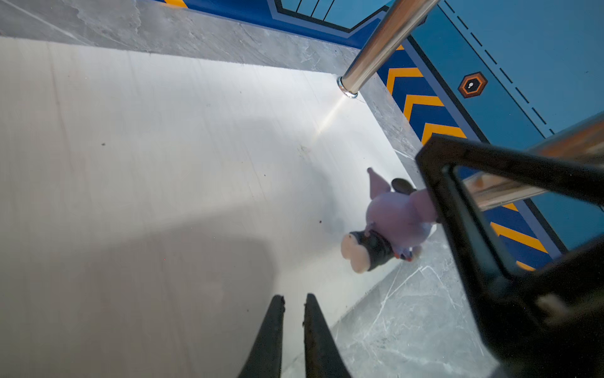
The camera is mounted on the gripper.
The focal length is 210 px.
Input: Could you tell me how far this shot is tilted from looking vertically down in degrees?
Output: ~40 deg
